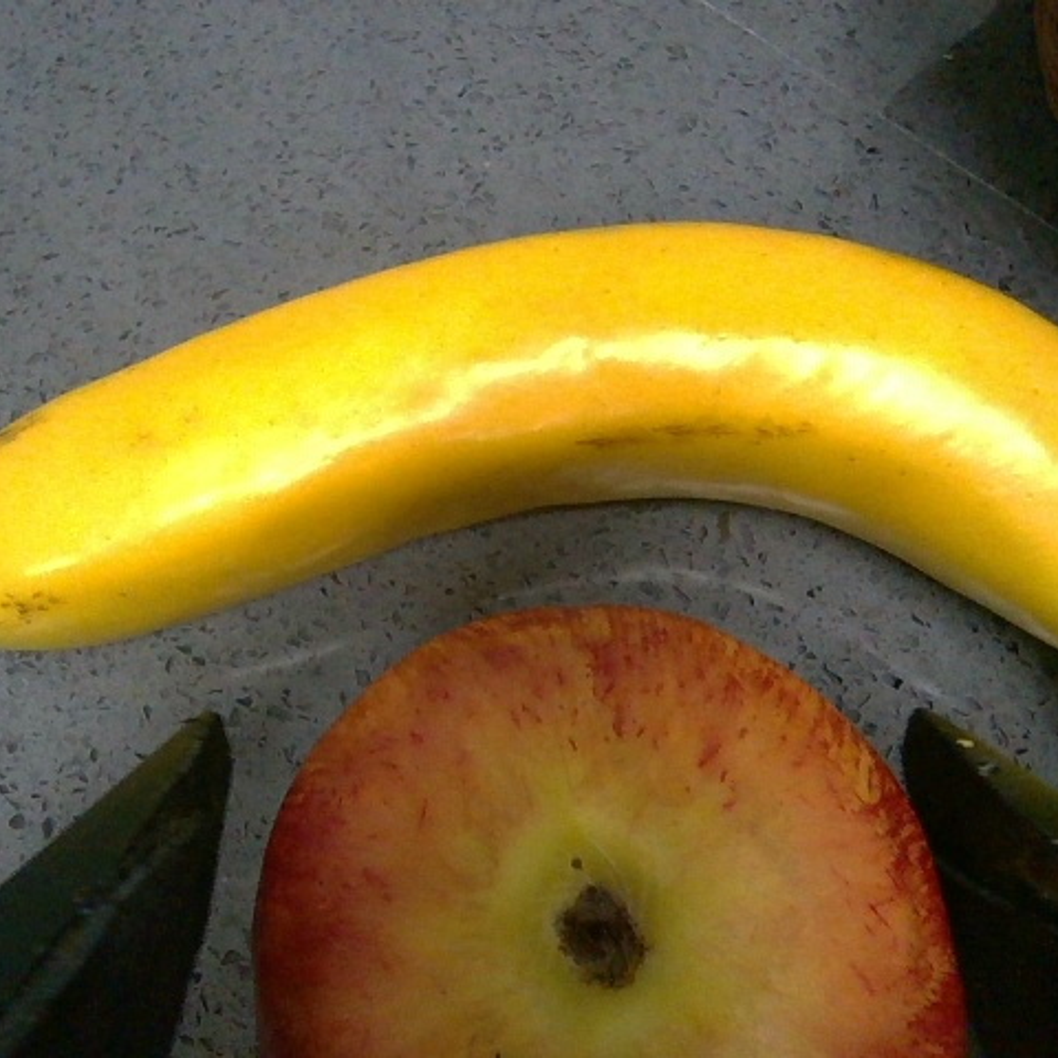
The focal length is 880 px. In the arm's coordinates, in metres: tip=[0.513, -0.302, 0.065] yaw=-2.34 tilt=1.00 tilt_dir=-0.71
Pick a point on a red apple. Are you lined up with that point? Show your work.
Red apple: at (605, 862)
Going straight down, the gripper lands at: (547, 727)
Offset right in the image: about 0.004 m
Offset up in the image: about -0.018 m
Image right, in the arm's axes = (cos(yaw), sin(yaw)) = (cos(-2.34), sin(-2.34)) = (-0.696, -0.718)
Image up, in the arm's axes = (-sin(yaw), cos(yaw)) = (0.718, -0.696)
Move = offset right * image right + offset up * image up = 0.004 * (-0.696, -0.718) + (-0.018) * (0.718, -0.696) = (-0.016, 0.010) m
Target = tip + move = (0.513, -0.302) + (-0.016, 0.010) = (0.497, -0.292) m
Length of the move = sqrt((-0.016)^2 + 0.010^2) = 0.019 m
Lined up (within 0.02 m)? 0.019 < 0.02, so yes
